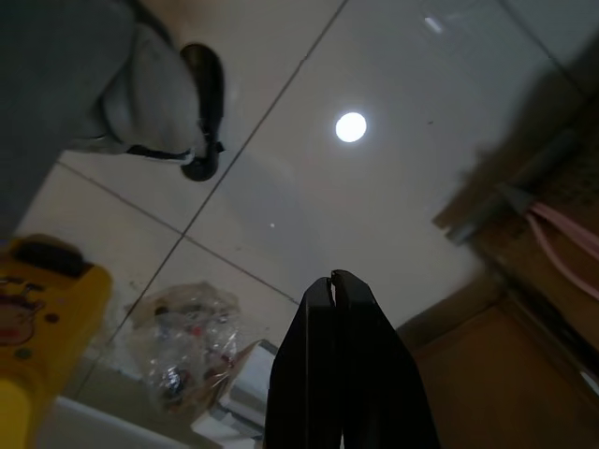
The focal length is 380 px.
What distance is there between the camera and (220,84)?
22.10 inches

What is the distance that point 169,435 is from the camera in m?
0.754

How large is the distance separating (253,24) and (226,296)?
468 mm

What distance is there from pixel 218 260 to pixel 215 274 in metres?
0.031

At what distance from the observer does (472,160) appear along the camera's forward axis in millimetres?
627

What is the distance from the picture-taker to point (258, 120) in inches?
23.27

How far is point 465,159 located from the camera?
626 millimetres

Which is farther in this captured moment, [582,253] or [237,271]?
[237,271]

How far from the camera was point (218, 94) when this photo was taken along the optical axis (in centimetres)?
56.3

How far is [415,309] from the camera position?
0.762 m

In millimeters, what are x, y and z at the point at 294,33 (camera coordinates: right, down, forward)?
(-8, -267, 540)

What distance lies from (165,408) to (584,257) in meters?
0.750

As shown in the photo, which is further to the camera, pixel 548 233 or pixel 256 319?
pixel 256 319

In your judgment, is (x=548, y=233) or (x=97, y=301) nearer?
(x=548, y=233)

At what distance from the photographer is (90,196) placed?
620 millimetres

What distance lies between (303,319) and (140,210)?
0.626 m

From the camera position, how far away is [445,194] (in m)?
0.651

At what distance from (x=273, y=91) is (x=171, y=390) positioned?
0.588 metres

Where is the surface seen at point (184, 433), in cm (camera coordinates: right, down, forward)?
(-23.2, 42.9, 75.6)

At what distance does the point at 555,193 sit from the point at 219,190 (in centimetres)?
50.7

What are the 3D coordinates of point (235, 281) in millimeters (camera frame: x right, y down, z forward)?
(-121, 114, 709)
